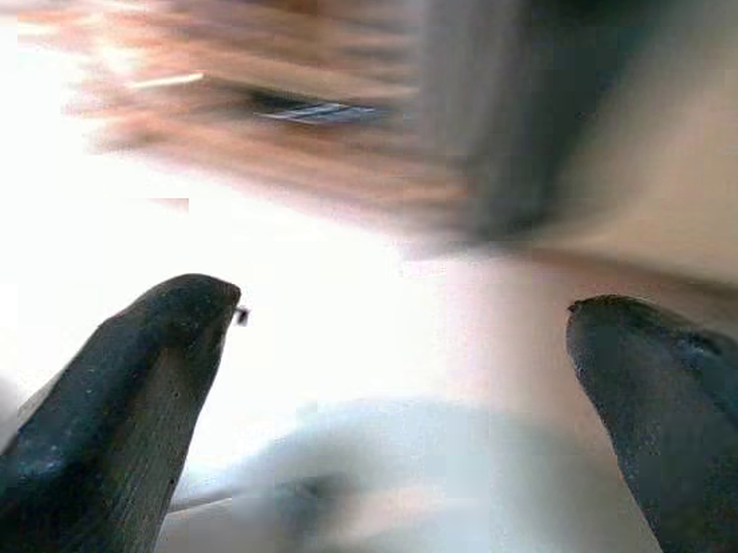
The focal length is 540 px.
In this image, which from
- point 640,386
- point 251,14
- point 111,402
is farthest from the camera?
point 251,14

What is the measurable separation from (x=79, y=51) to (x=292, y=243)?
46.9 cm

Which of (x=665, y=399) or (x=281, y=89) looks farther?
(x=281, y=89)

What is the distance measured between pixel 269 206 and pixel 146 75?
0.302 metres

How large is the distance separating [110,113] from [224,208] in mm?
261

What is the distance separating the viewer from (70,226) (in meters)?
0.829

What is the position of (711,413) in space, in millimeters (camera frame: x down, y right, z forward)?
(16, 41, 66)

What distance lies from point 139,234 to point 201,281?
804 mm

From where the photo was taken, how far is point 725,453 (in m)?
0.066

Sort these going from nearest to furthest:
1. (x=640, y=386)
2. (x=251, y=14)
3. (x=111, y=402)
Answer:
(x=111, y=402), (x=640, y=386), (x=251, y=14)

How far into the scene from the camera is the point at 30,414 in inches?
2.33

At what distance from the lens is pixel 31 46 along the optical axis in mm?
873

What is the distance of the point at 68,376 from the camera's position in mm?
63

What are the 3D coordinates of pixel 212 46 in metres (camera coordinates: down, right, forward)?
(-0.344, -0.234, 0.791)

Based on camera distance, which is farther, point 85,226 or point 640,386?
point 85,226

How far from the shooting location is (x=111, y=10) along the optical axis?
2.573ft

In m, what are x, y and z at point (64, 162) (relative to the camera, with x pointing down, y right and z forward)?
(-0.184, -0.493, 0.861)

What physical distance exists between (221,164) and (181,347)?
32.77 inches

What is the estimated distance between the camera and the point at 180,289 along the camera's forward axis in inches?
3.37

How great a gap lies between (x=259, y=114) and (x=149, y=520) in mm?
859

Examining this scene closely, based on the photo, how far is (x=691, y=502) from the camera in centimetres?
7.3

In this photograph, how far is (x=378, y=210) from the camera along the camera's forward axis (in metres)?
0.829

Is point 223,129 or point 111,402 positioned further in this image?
point 223,129
